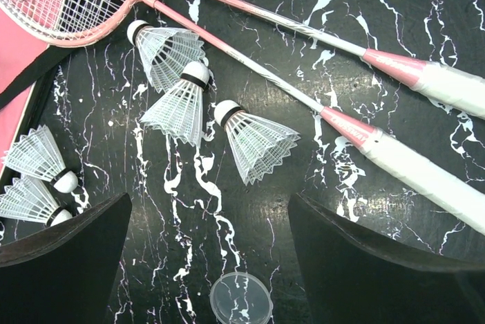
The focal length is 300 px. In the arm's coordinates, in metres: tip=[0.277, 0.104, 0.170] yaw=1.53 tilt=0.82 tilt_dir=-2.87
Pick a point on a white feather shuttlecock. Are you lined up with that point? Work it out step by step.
White feather shuttlecock: at (27, 203)
Where the gripper would land if lowered straight down: (258, 168)
Gap right in the picture ≈ -0.266 m
Gap up in the picture ≈ -0.050 m
Picture right, in the arm's axes = (cos(yaw), sin(yaw)) = (cos(1.53), sin(1.53)) = (0.041, 0.999)
Picture up, in the arm's axes = (-sin(yaw), cos(yaw)) = (-0.999, 0.041)
Move = gap right × picture right + gap up × picture up = -0.266 × (0.041, 0.999) + (-0.050) × (-0.999, 0.041) = (0.039, -0.268) m
New position = tip + move = (0.277, 0.104) + (0.039, -0.268) = (0.316, -0.164) m
Distance to move = √(0.039² + (-0.268)²) = 0.271 m
Lined up (within 0.02 m)? 0.271 ≥ 0.02, so no
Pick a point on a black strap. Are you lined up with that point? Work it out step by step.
Black strap: at (51, 57)
Where the gripper would land if lowered straight down: (258, 168)
Gap right in the picture ≈ -0.242 m
Gap up in the picture ≈ 0.120 m
Picture right, in the arm's axes = (cos(yaw), sin(yaw)) = (cos(1.53), sin(1.53)) = (0.041, 0.999)
Picture up, in the arm's axes = (-sin(yaw), cos(yaw)) = (-0.999, 0.041)
Move = gap right × picture right + gap up × picture up = -0.242 × (0.041, 0.999) + 0.120 × (-0.999, 0.041) = (-0.130, -0.237) m
New position = tip + move = (0.277, 0.104) + (-0.130, -0.237) = (0.147, -0.133) m
Distance to move = √((-0.130)² + (-0.237)²) = 0.270 m
Lined up (within 0.02 m)? 0.270 ≥ 0.02, so no
